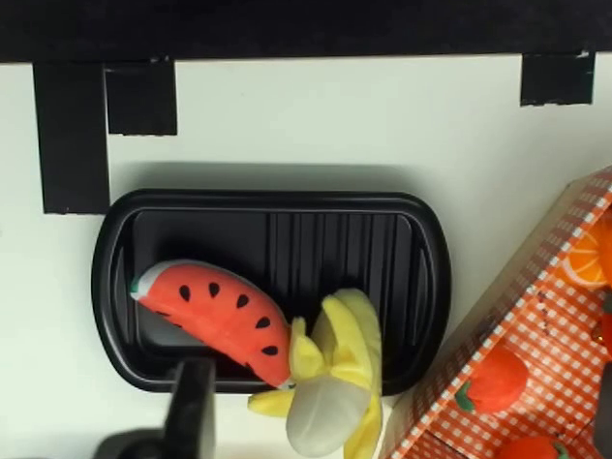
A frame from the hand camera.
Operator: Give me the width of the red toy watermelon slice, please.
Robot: 5.3 centimetres.
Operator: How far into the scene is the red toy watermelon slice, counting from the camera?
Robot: 49.3 centimetres.
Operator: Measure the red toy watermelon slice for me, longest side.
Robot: 11.2 centimetres.
